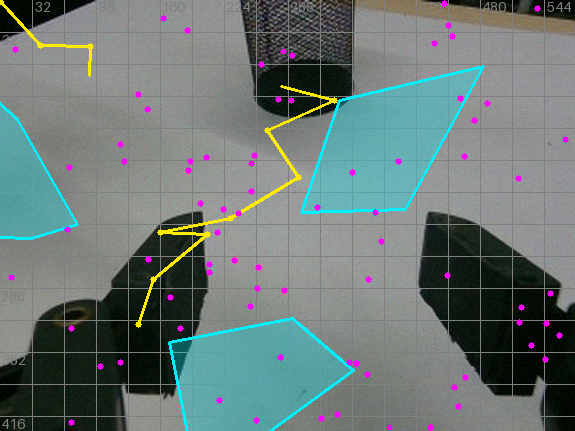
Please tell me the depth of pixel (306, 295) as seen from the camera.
Somewhere near 19.8 centimetres.
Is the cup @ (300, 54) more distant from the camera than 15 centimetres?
Yes
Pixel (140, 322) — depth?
Pixel (140, 322) sits about 6.6 centimetres away.
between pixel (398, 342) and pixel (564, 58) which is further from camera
Pixel (564, 58) is the farther one.
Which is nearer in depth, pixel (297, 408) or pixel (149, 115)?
That's pixel (297, 408).
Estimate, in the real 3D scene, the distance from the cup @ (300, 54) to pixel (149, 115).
About 14.0 centimetres.
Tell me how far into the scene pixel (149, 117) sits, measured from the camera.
Its depth is about 32.1 centimetres.
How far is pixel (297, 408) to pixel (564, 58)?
It's about 34.7 centimetres.
